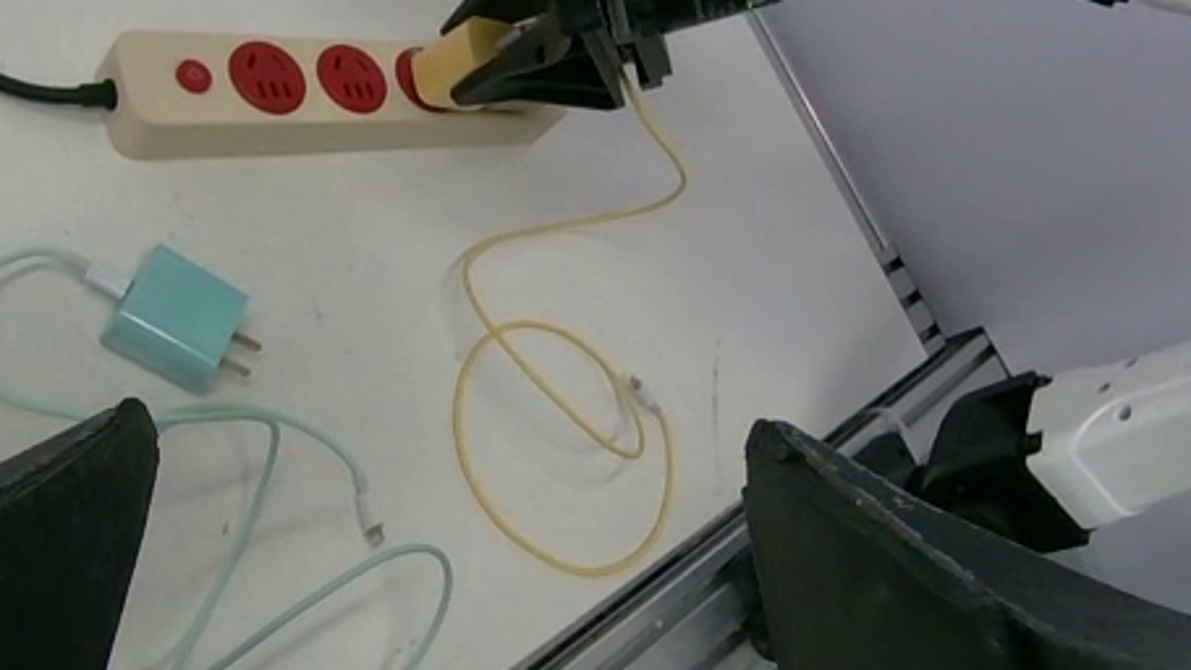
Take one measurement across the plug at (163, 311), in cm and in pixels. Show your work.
True size: about 6.7 cm
Opposite edges: (88, 272), (234, 348)
Apparent size = sqrt((234 - 88)^2 + (348 - 272)^2) = 165 px
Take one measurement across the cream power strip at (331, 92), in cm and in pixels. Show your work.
True size: about 5.1 cm
Opposite edges: (331, 40), (331, 150)
Apparent size = 150 - 40 = 110 px
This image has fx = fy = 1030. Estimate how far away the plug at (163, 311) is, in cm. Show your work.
Distance from the camera = focal length * true size / apparent size = 1030 * 6.7 / 165 = 41.8 cm
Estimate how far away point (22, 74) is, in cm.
42.1
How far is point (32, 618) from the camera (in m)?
0.11
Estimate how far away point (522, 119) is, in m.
0.55
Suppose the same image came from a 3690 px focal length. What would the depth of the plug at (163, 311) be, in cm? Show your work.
Distance from the camera = focal length * true size / apparent size = 3690 * 6.7 / 165 = 149.8 cm
